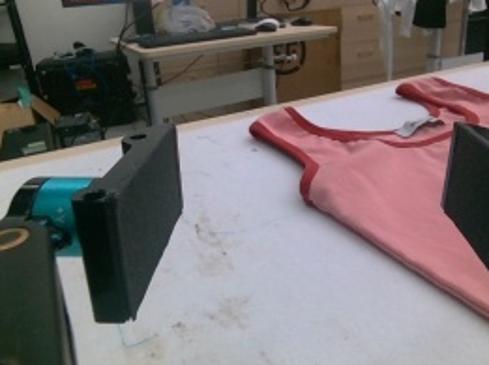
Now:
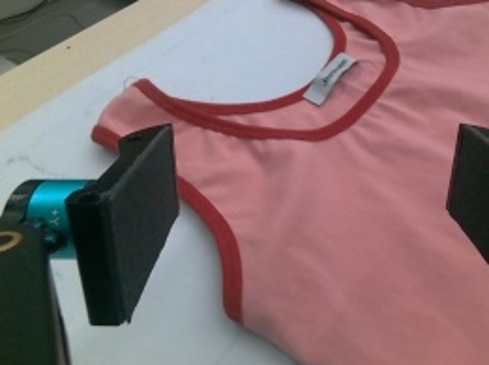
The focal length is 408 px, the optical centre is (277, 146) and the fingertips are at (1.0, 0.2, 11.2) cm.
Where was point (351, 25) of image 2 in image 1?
[447, 109]
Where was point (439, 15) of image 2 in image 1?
out of view
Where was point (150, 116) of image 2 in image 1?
[288, 125]
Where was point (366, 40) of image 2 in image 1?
[455, 115]
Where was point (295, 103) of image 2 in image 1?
[386, 134]
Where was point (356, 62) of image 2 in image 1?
[441, 121]
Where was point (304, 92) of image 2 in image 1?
[395, 130]
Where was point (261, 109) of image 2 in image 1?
[361, 133]
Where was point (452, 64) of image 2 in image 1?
out of view
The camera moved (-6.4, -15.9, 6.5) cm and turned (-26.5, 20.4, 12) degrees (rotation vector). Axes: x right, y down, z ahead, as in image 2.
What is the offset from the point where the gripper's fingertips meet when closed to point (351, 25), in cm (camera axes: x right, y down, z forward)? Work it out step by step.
In image 1: (447, 109)
Lens distortion: small
Corrected for the turn = (447, 109) rotated by (26.5, -20.4, -12) degrees = (273, -119)
Disparity in y = -119 - 25 = -144 px
Pixels from centre = -119 - 146 = -265 px
Depth = (focal length · move down - pixels from centre · move ahead) / disparity = (408 · (-15.9) - (-265) · 6.5) / (-144) = (-6487.2 - (-1722.5)) / (-144) = -4764.7 / (-144) = 33.1 cm
Right of the camera = (x - centre x) · depth / focal length = (351 - 277) · 33.1 / 408 = 6.0 cm
Down from the camera = (y - centre y) · depth / focal length = (25 - 146) · 33.1 / 408 = -9.8 cm
From the fingertips = (right, down, depth) - fingertips = (6.0, -9.8, 33.1) - (1.0, 0.2, 11.2) = (5.0, -10.0, 21.9) cm
Would closing now pinch that exact spot? no
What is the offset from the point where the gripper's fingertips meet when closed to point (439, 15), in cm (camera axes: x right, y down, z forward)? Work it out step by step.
In image 1: out of view, so can't triangulate
Depth ≈ 32.8 cm
Right of the camera = (x - centre x) · depth / focal length = (439 - 277) · 32.8 / 408 = 13.0 cm
Down from the camera = (y - centre y) · depth / focal length = (15 - 146) · 32.8 / 408 = -10.5 cm
From the fingertips = (right, down, depth) - fingertips = (13.0, -10.5, 32.8) - (1.0, 0.2, 11.2) = (12.0, -10.7, 21.6) cm
Would closing now pinch that exact spot? no
